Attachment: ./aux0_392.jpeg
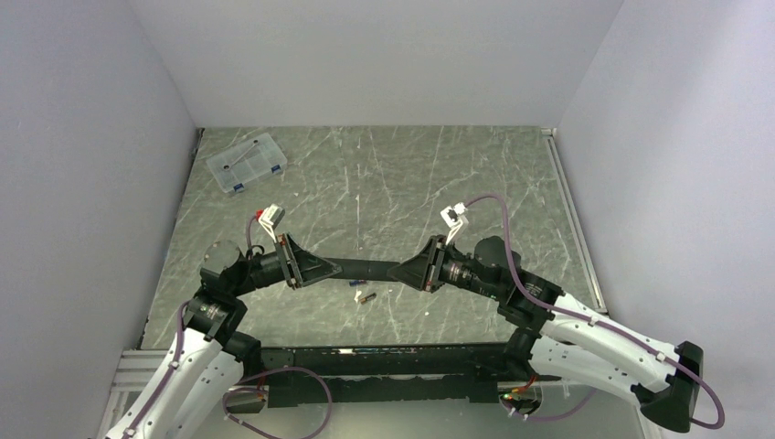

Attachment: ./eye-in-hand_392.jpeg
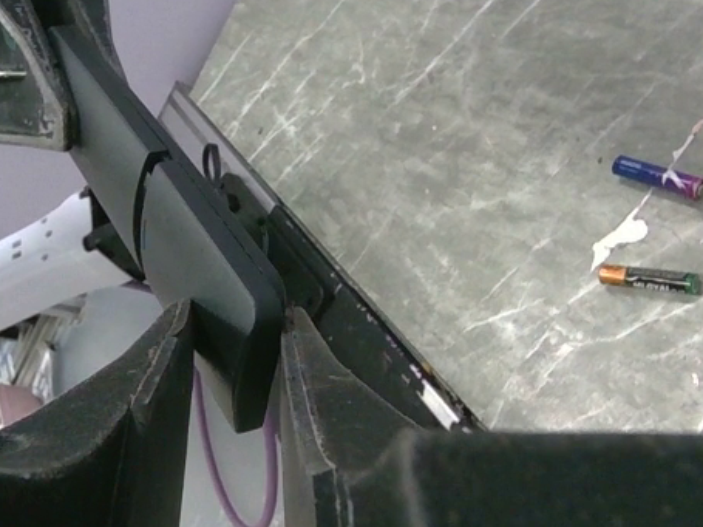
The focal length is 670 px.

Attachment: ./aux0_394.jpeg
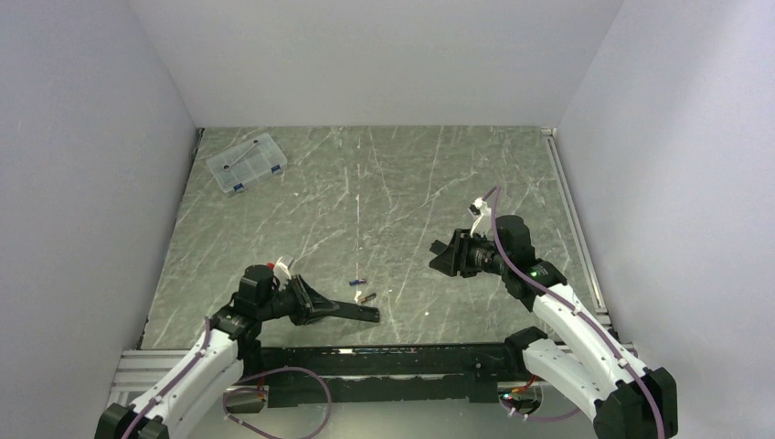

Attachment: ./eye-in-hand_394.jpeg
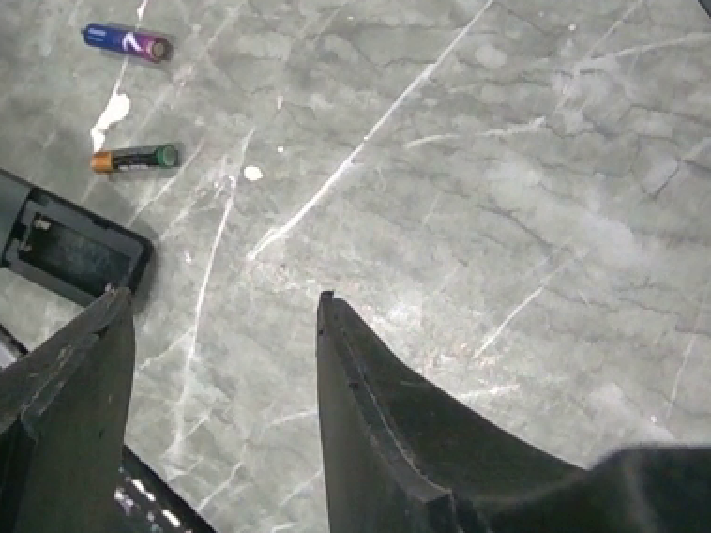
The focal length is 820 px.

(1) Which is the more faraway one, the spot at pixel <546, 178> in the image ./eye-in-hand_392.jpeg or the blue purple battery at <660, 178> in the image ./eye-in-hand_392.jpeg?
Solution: the spot at pixel <546, 178> in the image ./eye-in-hand_392.jpeg
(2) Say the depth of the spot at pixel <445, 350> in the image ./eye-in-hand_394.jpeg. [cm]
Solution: about 27.0cm
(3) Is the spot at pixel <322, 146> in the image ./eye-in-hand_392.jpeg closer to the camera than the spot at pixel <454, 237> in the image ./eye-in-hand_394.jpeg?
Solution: nope
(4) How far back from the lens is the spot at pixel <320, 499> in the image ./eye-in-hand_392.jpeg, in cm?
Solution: about 5.5cm
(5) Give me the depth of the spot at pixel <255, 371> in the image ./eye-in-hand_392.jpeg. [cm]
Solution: about 14.3cm
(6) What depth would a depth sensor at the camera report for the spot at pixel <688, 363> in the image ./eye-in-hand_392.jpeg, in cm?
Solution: about 32.1cm
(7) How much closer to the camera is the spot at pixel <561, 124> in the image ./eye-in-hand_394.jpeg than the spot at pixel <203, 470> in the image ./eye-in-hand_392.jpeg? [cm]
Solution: 30.4cm
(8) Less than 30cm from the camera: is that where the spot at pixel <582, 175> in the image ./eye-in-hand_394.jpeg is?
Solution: yep
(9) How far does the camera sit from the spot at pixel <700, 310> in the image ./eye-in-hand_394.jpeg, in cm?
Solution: about 23.2cm
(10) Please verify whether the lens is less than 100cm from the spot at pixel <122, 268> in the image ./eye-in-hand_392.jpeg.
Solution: yep
